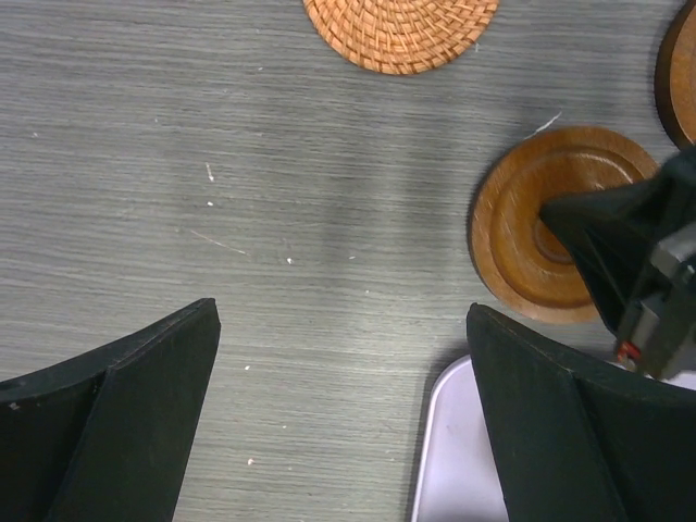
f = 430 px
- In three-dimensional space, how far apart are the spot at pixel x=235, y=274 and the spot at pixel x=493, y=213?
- around 15.1 cm
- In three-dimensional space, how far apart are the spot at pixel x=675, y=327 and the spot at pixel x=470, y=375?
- around 13.8 cm
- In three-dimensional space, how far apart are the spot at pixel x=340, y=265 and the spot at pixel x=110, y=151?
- around 14.6 cm
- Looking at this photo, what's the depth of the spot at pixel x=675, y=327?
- around 13.1 cm
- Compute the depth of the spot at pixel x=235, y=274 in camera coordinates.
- around 25.1 cm
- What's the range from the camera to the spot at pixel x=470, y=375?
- around 25.7 cm
